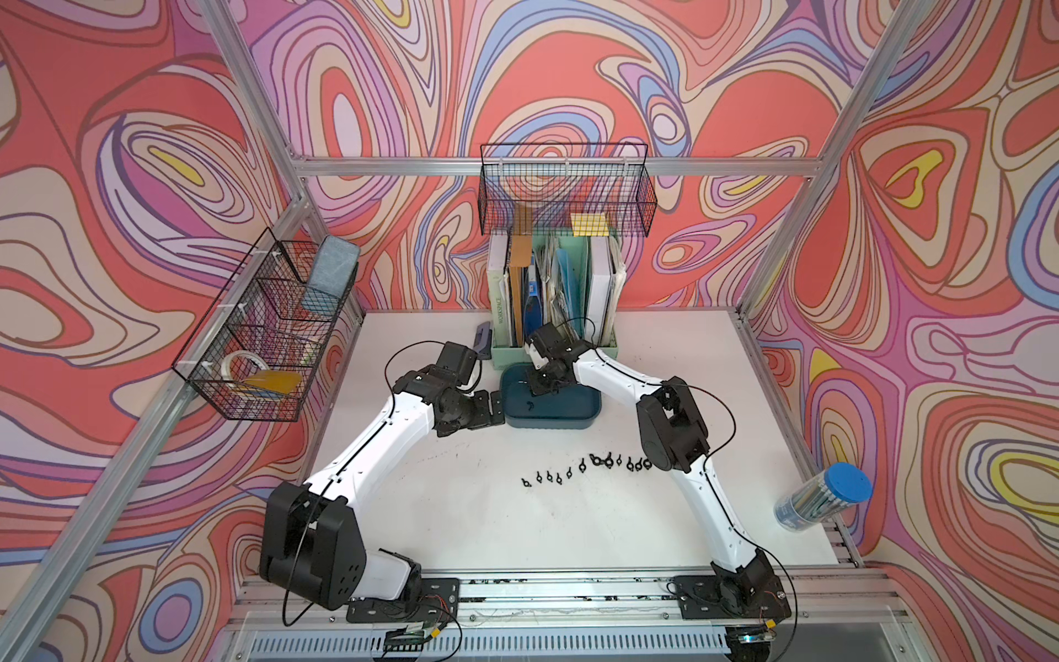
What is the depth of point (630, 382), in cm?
67.3
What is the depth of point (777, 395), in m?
1.09
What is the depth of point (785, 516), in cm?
83.1
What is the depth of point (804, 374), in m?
1.00
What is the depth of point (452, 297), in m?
1.23
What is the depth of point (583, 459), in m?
0.92
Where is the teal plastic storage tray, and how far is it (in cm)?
(567, 405), 101.3 cm
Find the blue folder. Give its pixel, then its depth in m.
(533, 310), 0.978 m
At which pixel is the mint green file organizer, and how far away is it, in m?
(535, 281), 0.982 m
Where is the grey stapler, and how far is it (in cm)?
(483, 347), 107.8 cm
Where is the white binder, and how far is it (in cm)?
(598, 293), 97.1 cm
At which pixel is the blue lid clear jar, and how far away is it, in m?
(829, 492), 0.698 m
